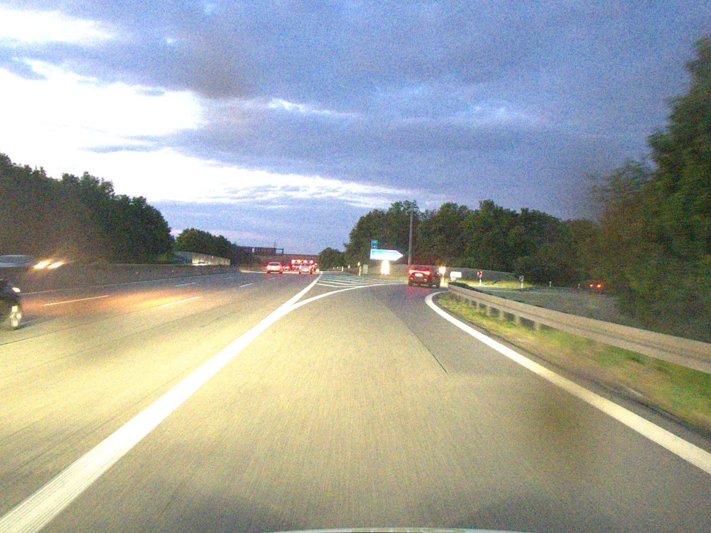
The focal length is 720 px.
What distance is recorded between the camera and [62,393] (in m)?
7.92

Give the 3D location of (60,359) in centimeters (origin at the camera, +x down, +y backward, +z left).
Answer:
(131, -1069, 435)

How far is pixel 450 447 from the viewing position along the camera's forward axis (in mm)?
5899

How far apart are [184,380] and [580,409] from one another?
4692mm

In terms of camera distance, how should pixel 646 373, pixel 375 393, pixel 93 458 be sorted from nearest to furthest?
pixel 93 458 < pixel 375 393 < pixel 646 373

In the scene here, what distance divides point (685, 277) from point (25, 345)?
47.1ft

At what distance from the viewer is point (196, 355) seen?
37.0ft

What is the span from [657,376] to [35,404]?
745cm

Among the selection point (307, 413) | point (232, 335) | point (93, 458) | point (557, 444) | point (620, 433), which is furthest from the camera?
point (232, 335)

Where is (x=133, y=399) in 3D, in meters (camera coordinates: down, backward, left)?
(1.35, -7.72, 2.37)

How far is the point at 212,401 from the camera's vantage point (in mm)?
7601

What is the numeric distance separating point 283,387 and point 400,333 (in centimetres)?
694

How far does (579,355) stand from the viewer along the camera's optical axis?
11911 millimetres

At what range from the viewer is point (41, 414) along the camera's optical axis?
6984 millimetres

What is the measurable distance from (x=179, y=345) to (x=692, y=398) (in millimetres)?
8323

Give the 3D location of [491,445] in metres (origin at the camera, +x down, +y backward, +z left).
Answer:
(1.44, -6.02, -1.15)

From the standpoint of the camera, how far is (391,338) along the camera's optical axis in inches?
559

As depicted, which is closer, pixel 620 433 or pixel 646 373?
pixel 620 433

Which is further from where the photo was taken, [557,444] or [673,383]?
[673,383]

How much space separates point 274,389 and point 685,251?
14.3m

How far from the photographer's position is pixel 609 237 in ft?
79.4

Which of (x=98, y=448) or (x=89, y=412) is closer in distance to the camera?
(x=98, y=448)

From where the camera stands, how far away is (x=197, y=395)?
799cm
